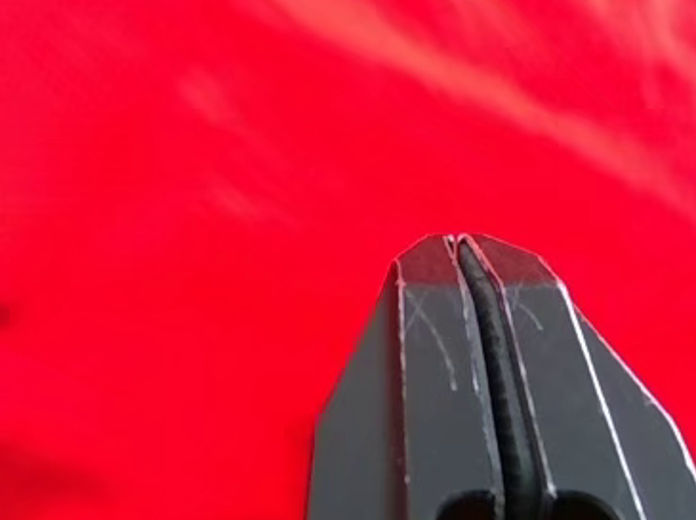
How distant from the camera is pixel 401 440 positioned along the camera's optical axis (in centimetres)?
6.0

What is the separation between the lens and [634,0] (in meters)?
0.17

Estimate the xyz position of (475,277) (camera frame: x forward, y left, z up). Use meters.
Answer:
(0.077, -0.013, -0.002)

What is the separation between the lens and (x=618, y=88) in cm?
15.8

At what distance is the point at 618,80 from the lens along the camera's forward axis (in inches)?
6.26

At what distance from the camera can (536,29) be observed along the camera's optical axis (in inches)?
6.29

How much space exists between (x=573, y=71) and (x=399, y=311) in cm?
10.6

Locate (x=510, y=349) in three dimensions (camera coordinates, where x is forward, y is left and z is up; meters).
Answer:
(0.068, -0.015, -0.008)

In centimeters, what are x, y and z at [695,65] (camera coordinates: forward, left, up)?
(16.6, -8.0, 4.5)

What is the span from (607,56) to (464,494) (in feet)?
0.43

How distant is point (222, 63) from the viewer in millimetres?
138

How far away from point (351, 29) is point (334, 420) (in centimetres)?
10.1

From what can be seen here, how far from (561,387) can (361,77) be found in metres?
0.09

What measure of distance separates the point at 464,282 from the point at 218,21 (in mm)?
90

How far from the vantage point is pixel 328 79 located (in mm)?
139

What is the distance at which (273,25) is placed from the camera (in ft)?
0.47

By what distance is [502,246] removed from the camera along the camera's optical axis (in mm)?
84
